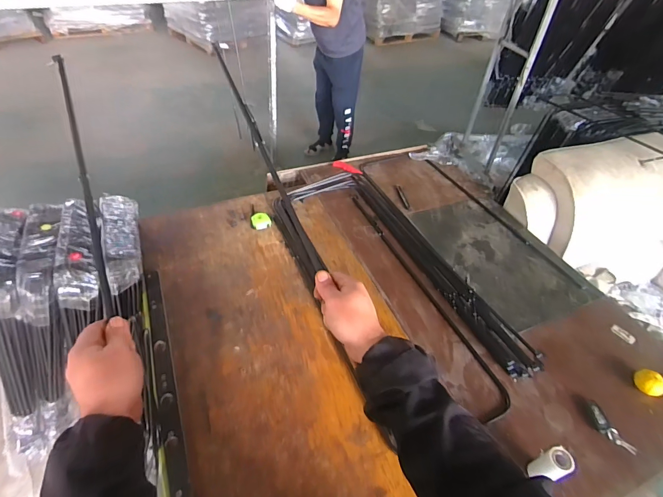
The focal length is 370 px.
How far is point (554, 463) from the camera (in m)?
0.740
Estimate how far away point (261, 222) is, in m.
1.267
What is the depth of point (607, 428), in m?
0.867
